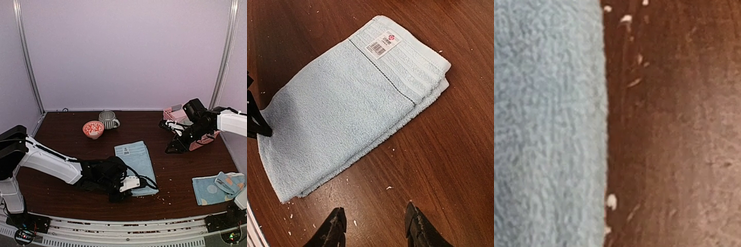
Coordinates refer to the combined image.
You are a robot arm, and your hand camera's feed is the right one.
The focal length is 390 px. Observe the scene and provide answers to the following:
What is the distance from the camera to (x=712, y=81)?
12.1 centimetres

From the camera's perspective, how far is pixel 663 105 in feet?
0.385

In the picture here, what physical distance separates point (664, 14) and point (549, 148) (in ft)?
0.201

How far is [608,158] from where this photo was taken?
0.364ft

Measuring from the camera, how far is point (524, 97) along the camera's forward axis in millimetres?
106

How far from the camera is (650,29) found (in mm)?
127

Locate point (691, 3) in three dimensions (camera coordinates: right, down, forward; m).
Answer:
(0.026, -0.041, 0.131)

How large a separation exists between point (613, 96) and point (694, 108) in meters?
0.024

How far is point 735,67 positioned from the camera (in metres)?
0.124

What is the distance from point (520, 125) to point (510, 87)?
12 millimetres

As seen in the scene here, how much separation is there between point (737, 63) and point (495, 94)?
0.076m

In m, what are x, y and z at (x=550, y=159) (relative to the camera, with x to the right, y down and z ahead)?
(-0.017, 0.009, 0.100)

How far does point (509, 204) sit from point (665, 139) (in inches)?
1.87

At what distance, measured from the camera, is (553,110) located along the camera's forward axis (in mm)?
104

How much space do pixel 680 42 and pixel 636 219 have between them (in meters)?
0.058

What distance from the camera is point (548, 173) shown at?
9.9cm

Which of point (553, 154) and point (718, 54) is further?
point (718, 54)

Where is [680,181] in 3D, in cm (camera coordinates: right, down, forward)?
(1.8, 1.6, 11.0)

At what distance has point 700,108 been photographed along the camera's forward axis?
11.8 centimetres
